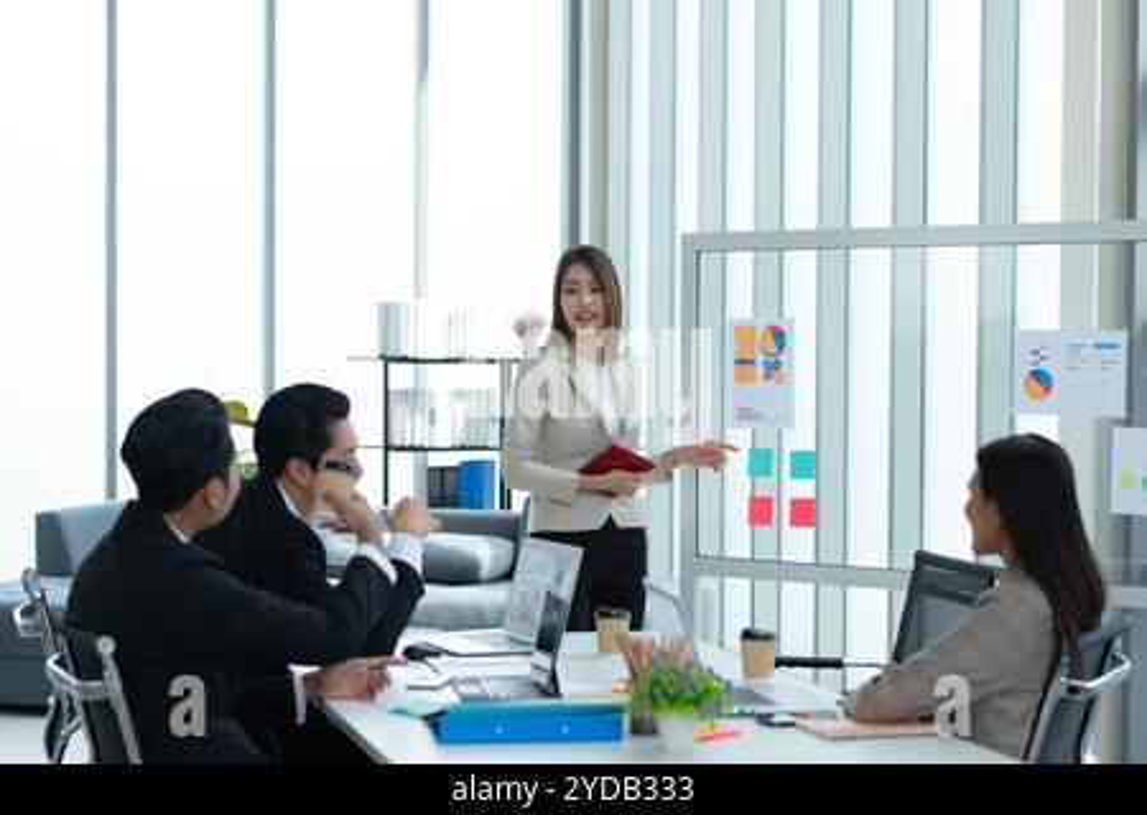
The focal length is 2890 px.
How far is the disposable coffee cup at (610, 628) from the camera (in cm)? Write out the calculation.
Edge pixels: (611, 608), (611, 654)
Physical span ≈ 10.5 cm
Span in the image = 654 - 608 = 46 px
Depth = focal length · physical span / span in the image = 2890 · 10.5 / 46 = 659.7 cm
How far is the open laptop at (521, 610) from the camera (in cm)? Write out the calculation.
Edge pixels: (412, 644), (581, 548)
Physical span ≈ 43.6 cm
Span in the image = √((581 - 412)² + (644 - 548)²) = 194 px
Depth = focal length · physical span / span in the image = 2890 · 43.6 / 194 = 649.5 cm
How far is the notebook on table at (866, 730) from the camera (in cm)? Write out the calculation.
Edge pixels: (798, 729), (937, 730)
Physical span ≈ 24.3 cm
Span in the image = √((937 - 798)² + (730 - 729)²) = 139 px
Depth = focal length · physical span / span in the image = 2890 · 24.3 / 139 = 505.2 cm
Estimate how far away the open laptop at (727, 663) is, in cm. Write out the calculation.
Edge pixels: (645, 586), (833, 710)
Physical span ≈ 43.2 cm
Span in the image = √((833 - 645)² + (710 - 586)²) = 225 px
Depth = focal length · physical span / span in the image = 2890 · 43.2 / 225 = 554.9 cm
